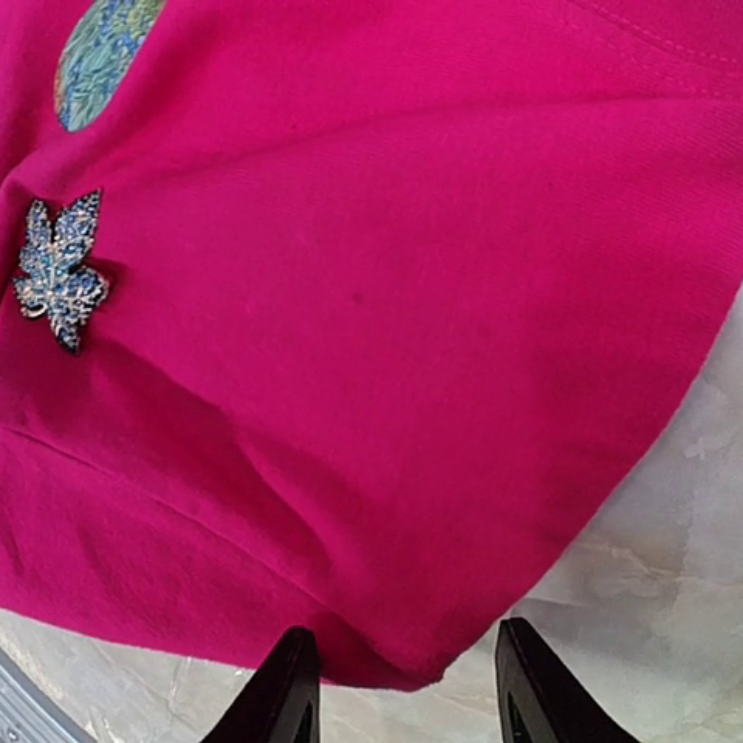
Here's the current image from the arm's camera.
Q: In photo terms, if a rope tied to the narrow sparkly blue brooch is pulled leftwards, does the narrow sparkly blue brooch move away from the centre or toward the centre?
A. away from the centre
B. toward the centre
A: A
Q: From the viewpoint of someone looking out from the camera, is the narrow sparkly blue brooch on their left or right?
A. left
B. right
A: A
